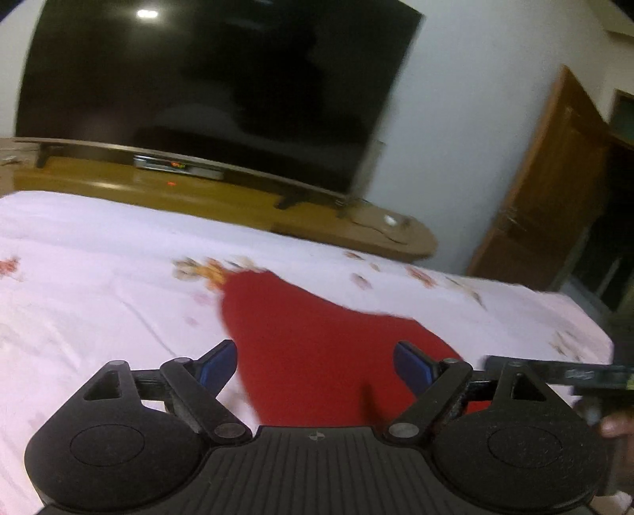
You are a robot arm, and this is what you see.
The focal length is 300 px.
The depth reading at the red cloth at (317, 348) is 27.0 centimeters.
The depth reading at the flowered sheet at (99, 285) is 22.2 centimeters.
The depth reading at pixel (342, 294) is 39.6 centimeters.
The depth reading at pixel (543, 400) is 6.4 centimeters.
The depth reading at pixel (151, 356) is 20.0 centimeters.
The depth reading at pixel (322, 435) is 6.2 centimeters.
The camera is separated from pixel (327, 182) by 88.0 centimeters.
